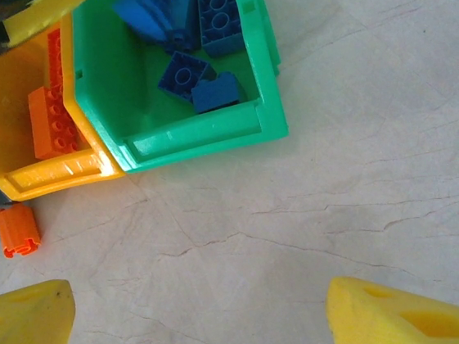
- In the camera's view, which direction should the gripper travel to get farther from the orange lego at (18, 230), left or right?
- right
- If you had to nudge the orange lego at (18, 230) out of the gripper's reach, which direction, right or left, in the camera frame would you nudge it?
- left
